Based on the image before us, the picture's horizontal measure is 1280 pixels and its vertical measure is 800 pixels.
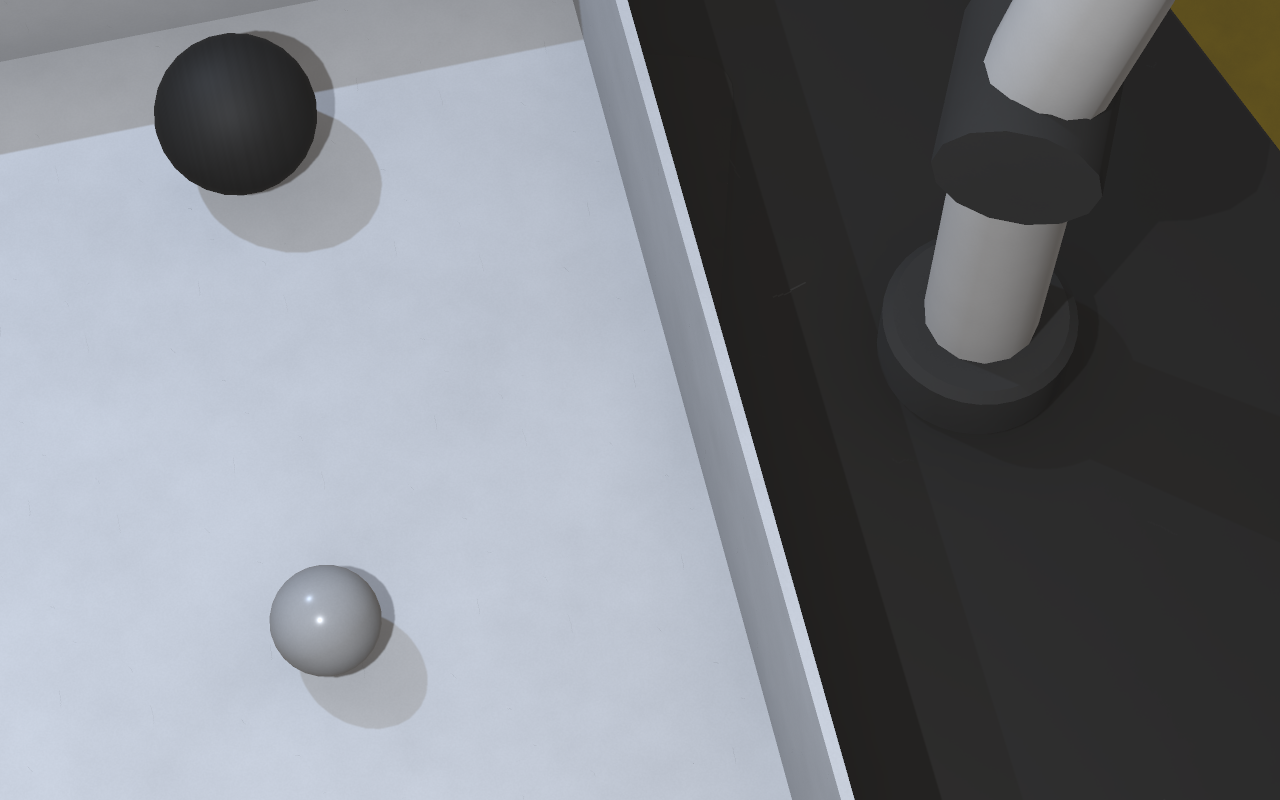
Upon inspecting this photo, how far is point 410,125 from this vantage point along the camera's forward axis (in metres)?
1.247

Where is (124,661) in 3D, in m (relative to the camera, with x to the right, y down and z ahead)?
(-0.200, 0.102, 1.139)

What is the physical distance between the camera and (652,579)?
115.6cm

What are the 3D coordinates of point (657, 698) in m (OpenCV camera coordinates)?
(0.007, 0.116, 1.135)

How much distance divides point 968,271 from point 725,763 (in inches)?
8.25

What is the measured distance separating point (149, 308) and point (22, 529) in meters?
0.108

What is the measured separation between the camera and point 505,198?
1232 millimetres

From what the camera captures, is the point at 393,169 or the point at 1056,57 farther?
the point at 393,169

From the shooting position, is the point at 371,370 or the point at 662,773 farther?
the point at 371,370

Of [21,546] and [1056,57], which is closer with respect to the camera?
[1056,57]

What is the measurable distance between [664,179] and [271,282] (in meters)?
0.197

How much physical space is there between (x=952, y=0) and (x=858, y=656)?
1.019 ft

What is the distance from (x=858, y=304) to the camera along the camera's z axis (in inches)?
47.82

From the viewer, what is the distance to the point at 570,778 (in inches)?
44.09

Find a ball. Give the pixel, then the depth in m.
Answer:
[325,620], 1.104 m

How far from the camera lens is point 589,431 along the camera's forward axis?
1.185m

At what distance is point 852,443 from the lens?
118.7 centimetres

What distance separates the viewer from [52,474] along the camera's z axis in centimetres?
117.4
